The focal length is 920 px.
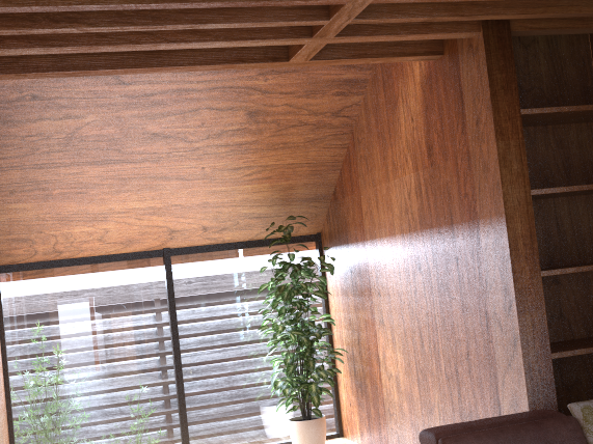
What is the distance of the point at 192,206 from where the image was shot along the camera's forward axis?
642 centimetres

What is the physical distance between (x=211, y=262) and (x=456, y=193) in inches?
106

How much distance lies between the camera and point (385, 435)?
19.8 feet

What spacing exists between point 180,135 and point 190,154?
0.21m

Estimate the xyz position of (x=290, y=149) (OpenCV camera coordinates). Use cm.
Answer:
(-4, -48, 614)

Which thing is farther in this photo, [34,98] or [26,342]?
[26,342]

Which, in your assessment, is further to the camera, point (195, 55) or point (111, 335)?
point (111, 335)

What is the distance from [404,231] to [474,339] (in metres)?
0.98

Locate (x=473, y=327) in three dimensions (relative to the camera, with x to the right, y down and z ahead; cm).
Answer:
(89, 53, 462)

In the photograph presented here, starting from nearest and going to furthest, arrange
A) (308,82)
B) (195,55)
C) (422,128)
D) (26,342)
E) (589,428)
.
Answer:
(589,428) → (195,55) → (422,128) → (308,82) → (26,342)

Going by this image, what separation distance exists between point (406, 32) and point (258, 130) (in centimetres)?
192

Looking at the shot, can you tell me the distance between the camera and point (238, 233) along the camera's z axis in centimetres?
683

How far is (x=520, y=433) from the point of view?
3.75 meters

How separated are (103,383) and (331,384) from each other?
65.2 inches

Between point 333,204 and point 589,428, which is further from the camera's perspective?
point 333,204

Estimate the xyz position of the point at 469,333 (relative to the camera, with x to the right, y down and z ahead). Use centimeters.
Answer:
(88, 57, 466)

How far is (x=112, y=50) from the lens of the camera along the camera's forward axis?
3.89 metres

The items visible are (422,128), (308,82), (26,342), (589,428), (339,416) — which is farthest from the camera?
(339,416)

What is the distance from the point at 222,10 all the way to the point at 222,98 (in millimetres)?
1915

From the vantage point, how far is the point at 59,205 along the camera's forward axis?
6.08 metres

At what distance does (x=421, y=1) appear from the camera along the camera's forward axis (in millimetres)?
3634

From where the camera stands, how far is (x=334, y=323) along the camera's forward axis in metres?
6.93

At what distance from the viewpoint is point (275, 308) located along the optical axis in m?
6.61
